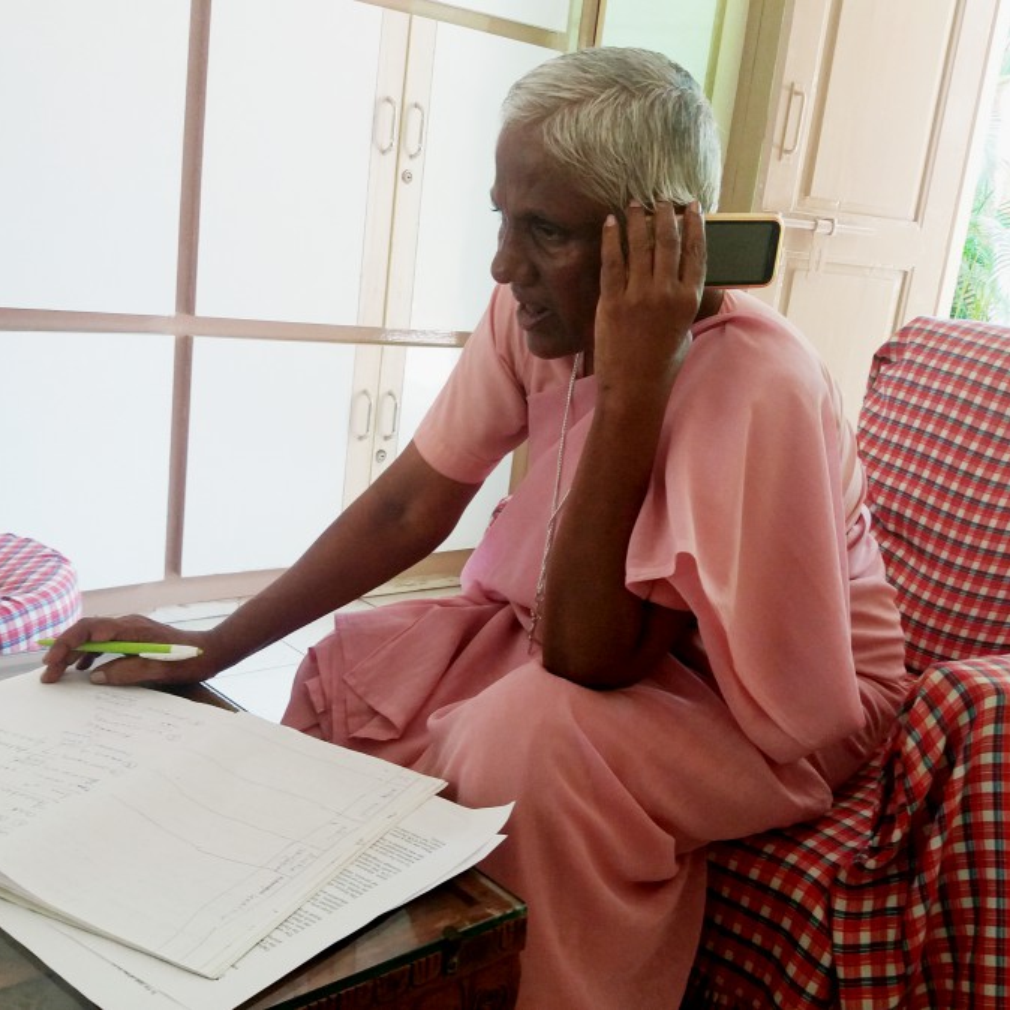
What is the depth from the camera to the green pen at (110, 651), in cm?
91.4
